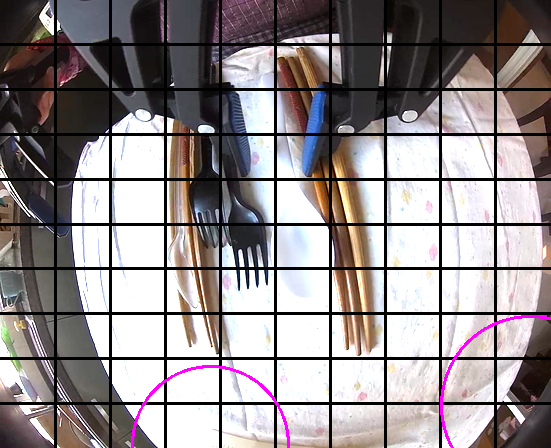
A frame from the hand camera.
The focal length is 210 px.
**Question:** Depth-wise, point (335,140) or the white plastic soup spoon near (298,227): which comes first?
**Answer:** point (335,140)

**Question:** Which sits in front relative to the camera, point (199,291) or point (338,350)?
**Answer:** point (338,350)

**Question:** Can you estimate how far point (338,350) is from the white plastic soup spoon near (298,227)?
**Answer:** 9 centimetres

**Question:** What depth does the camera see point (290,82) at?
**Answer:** 13 centimetres

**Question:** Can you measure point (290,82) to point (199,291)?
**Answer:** 17 centimetres

